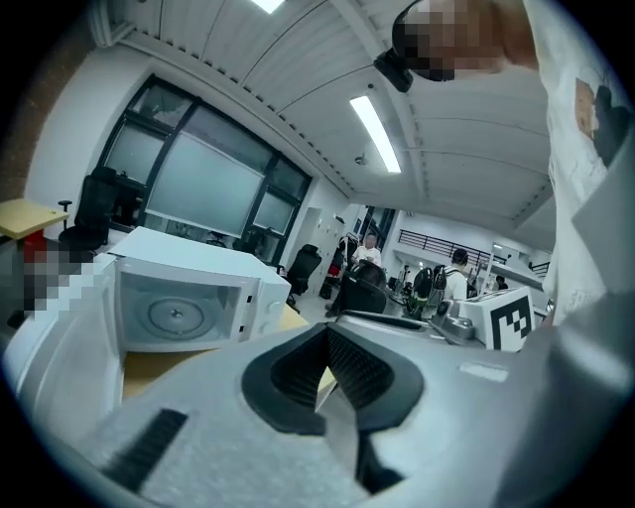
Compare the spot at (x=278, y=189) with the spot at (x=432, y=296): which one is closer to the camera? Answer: the spot at (x=432, y=296)
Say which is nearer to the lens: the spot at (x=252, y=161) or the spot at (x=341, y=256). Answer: the spot at (x=252, y=161)
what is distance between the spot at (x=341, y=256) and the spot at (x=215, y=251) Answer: approx. 3.59 metres
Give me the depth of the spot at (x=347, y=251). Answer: approx. 3.98 metres
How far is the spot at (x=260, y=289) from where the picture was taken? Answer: approx. 0.38 metres
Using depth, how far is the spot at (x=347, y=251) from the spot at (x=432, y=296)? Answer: approx. 2.82 metres
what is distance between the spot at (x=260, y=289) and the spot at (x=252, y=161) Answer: approx. 2.77 metres
